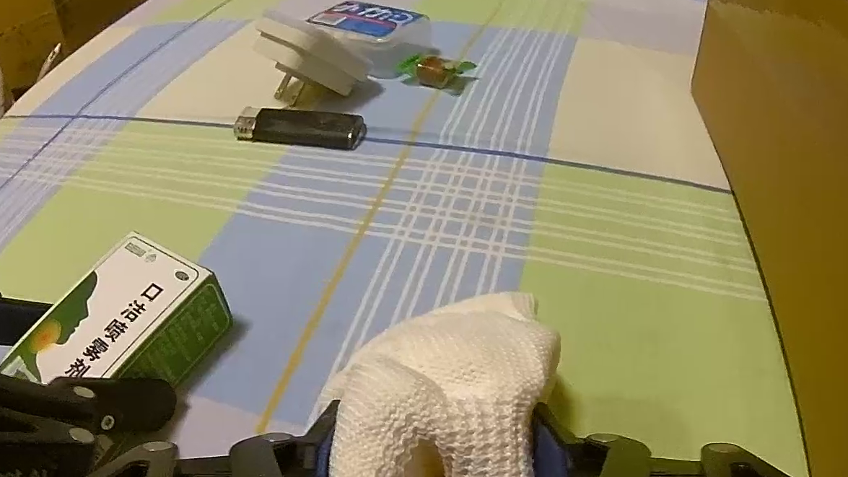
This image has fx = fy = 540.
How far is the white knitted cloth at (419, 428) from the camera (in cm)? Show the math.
Physical span ≈ 4.0 cm
Edges: (335, 428), (530, 428)
Span in the image = 530 - 335 = 195 px
Depth = focal length × physical span / span in the image = 540 × 4.0 / 195 = 11.1 cm
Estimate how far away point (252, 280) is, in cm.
22.5
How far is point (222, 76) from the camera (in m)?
0.361
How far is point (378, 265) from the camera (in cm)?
22.9
